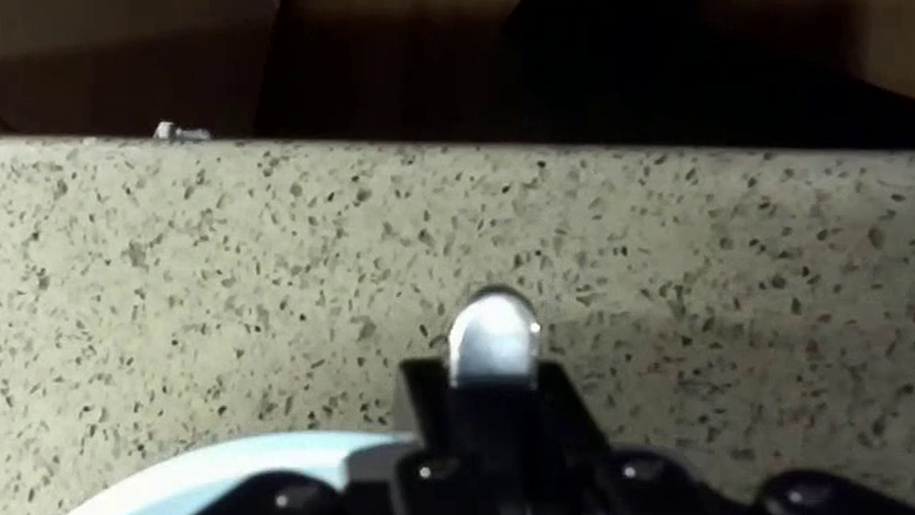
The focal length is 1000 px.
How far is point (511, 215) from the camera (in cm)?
28.3
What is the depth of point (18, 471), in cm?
30.6
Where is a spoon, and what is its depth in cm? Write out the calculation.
Location: (495, 340)
Edges: (493, 289), (493, 384)
Apparent size = 384 − 289 = 95 px
Physical size ≈ 1.5 cm
Distance from the camera = focal length × physical size ÷ apparent size = 1000 × 1.5 ÷ 95 = 15.8 cm
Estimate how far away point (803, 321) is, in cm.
24.9
